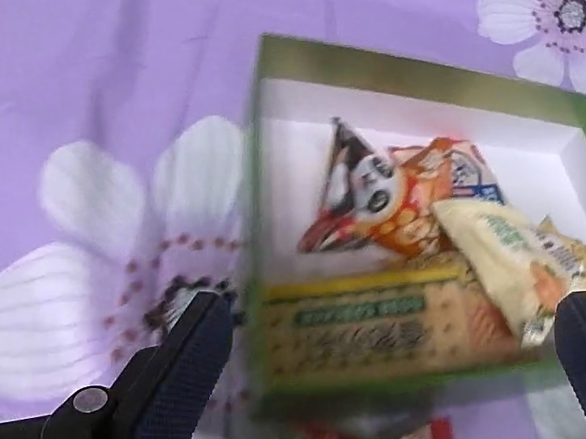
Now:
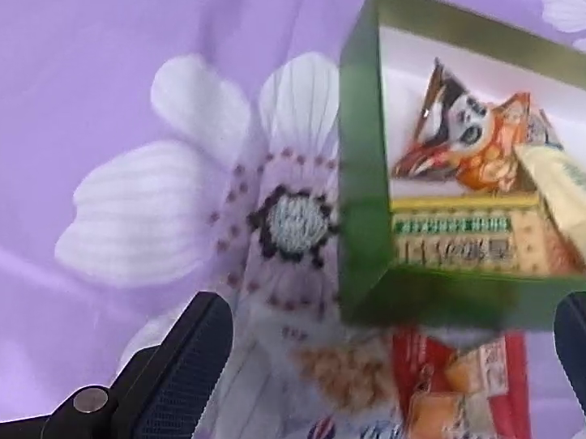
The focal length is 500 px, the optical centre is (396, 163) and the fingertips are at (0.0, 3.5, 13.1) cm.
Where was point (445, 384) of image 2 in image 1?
out of view
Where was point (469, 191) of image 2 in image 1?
[388, 258]
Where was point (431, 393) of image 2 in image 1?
out of view
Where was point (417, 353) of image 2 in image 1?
out of view
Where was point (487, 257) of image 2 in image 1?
[398, 345]
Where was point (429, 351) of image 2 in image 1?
out of view
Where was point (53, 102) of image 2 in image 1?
out of view
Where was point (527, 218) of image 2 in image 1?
[445, 292]
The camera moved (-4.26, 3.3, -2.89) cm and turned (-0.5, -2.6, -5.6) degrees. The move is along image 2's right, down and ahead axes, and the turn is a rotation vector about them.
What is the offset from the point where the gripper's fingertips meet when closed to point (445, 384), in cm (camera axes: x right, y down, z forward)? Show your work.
Match in image 1: out of view, so can't triangulate
Depth: about 21.5 cm
Right of the camera: about 2.3 cm
Down from the camera: about 10.2 cm
From the fingertips = (right, down, depth) - fingertips = (2.3, 10.2, 21.5) - (0.0, 3.5, 13.1) = (2.3, 6.7, 8.4) cm
Between the fingers? no
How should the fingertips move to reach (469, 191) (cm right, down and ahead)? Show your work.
Match in image 1: (388, 258)
Lens distortion: small
Without the rotation = (388, 258) rotated by (0.5, 2.6, 5.6) degrees = (402, 253)
Disparity in x = 402 - 469 = -67 px
Pixels from centre = 402 - 396 = 6 px
Depth = (focal length * move right - pixels from centre * move ahead) / disparity = (500 * (-4.26) - 6 * (-2.89)) / (-67) = (-2130 - (-17.34)) / (-67) = -2112.66 / (-67) = 31.5 cm
Right of the camera = (x - centre x) * depth / focal length = (469 - 396) * 31.5 / 500 = 4.6 cm
Down from the camera = (y - centre y) * depth / focal length = (191 - 163) * 31.5 / 500 = 1.8 cm
From the fingertips = (right, down, depth) - fingertips = (4.6, 1.8, 31.5) - (0.0, 3.5, 13.1) = (4.6, -1.7, 18.4) cm
Between the fingers? no
